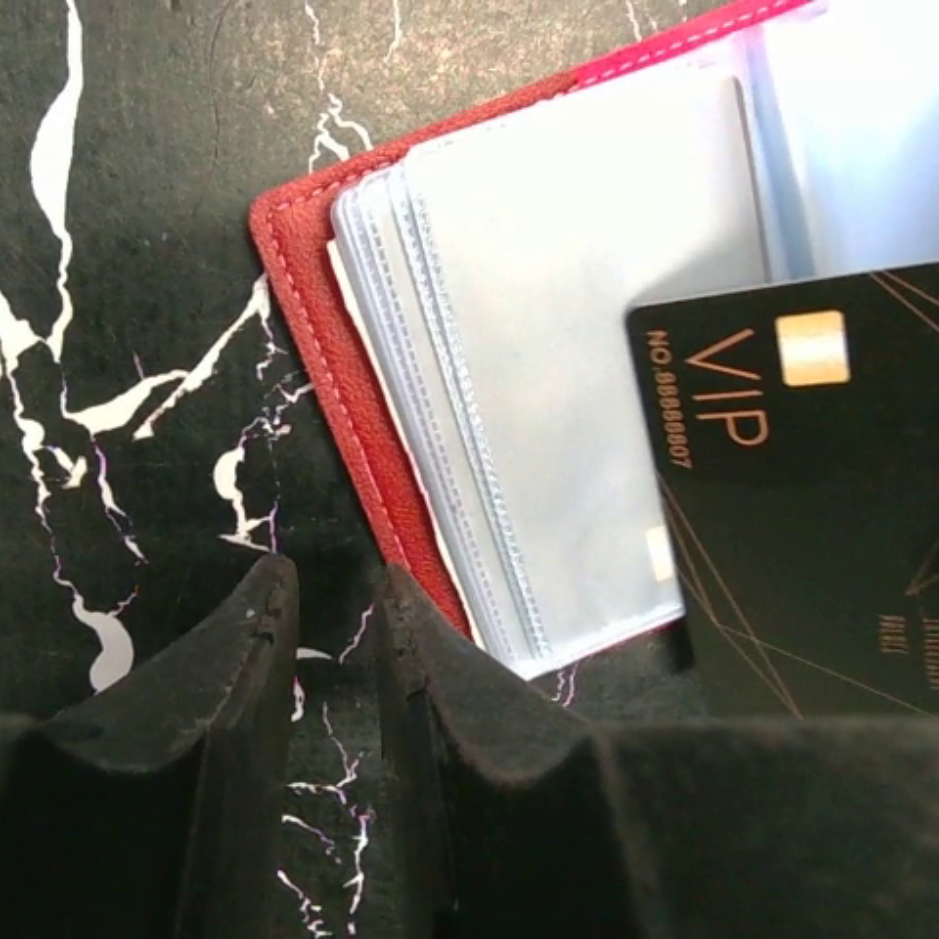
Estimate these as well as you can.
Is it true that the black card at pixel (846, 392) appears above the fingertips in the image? Yes.
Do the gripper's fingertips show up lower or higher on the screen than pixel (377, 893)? Higher.
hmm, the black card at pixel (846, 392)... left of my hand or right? Right.
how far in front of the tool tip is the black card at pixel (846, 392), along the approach About 0.7 cm.
